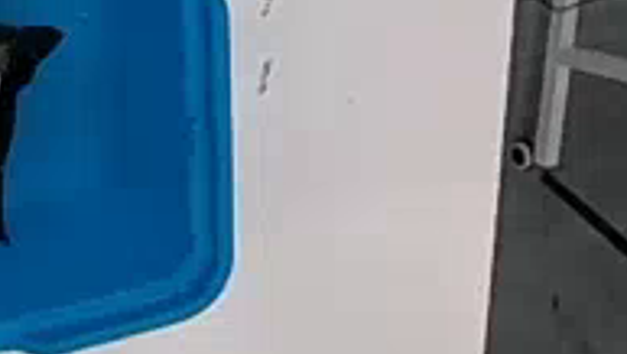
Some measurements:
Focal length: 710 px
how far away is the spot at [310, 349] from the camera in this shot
Its depth is about 40.5 cm.
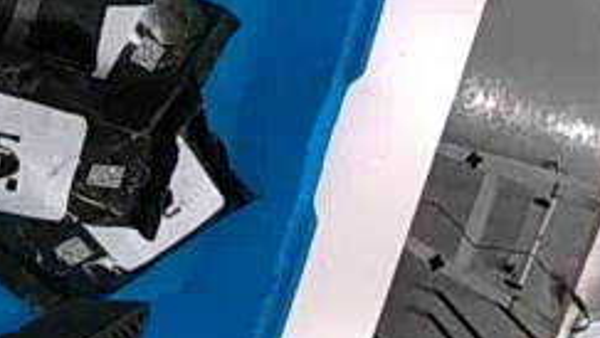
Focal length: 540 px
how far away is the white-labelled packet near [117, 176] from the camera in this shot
Its depth is about 23.7 cm.
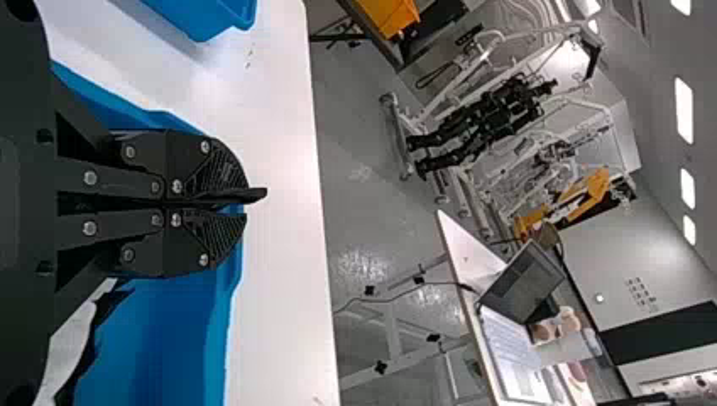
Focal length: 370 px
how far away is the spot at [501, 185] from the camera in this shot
Its depth is about 520.9 cm.
